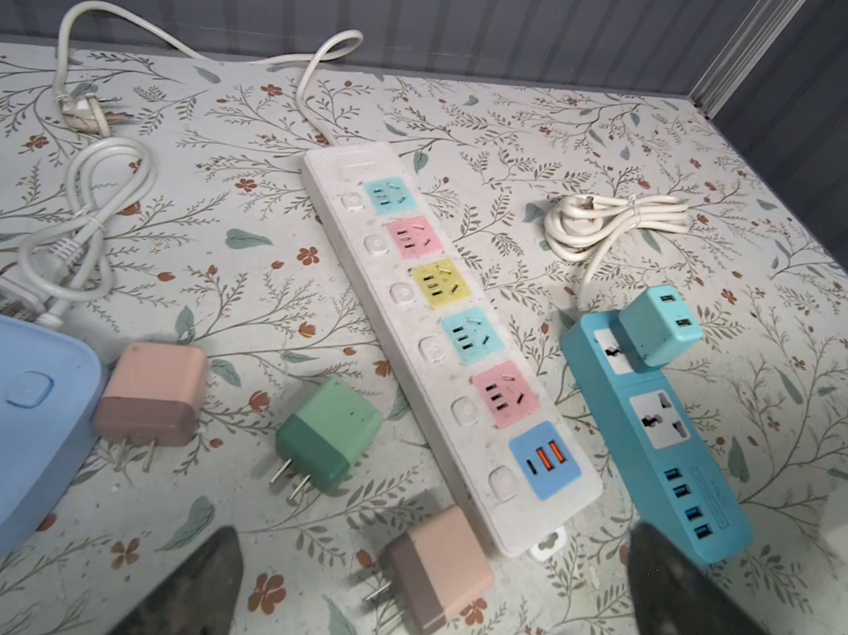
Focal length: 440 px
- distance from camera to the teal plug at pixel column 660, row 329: 0.28 meters
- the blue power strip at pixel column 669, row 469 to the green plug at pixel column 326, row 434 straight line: 0.21 meters
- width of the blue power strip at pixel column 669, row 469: 0.06 meters
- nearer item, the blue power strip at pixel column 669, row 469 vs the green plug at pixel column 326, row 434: the green plug
